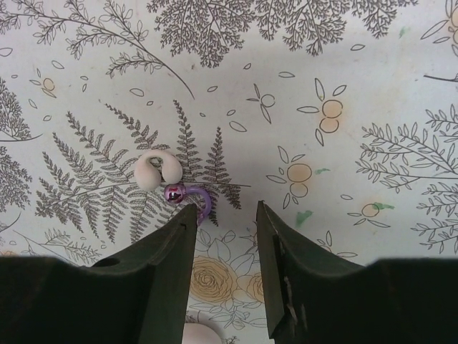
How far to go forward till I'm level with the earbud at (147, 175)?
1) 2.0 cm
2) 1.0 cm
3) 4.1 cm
1) 2.0 cm

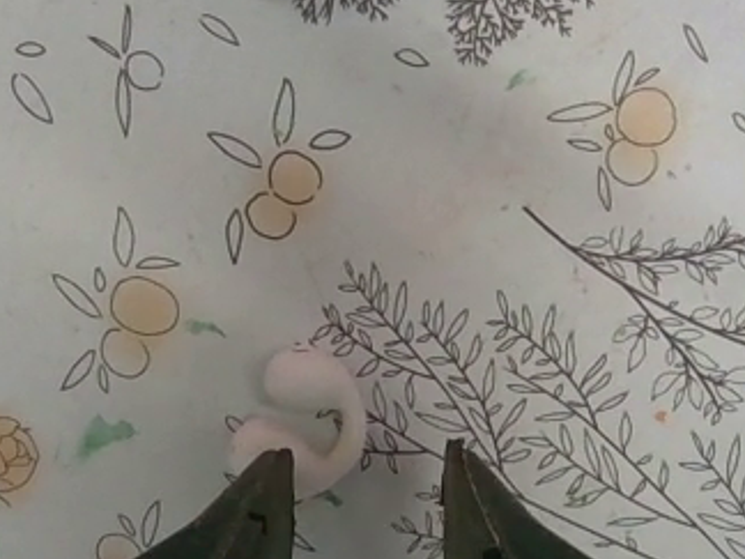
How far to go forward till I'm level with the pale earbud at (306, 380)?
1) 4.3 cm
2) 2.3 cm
2) 2.3 cm

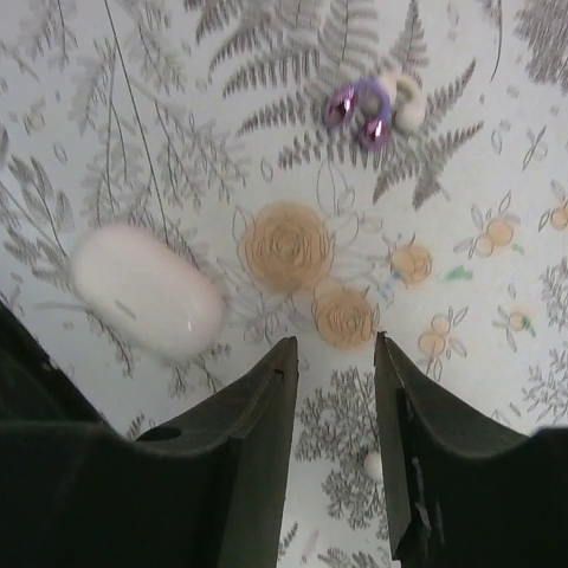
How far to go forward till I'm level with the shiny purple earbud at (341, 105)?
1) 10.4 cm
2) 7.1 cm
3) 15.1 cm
1) 10.4 cm

